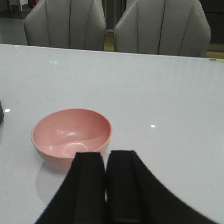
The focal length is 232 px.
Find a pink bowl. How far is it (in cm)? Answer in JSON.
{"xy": [71, 134], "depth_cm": 44.3}
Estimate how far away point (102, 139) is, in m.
0.42
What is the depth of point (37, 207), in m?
0.33
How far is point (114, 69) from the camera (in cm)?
75.9
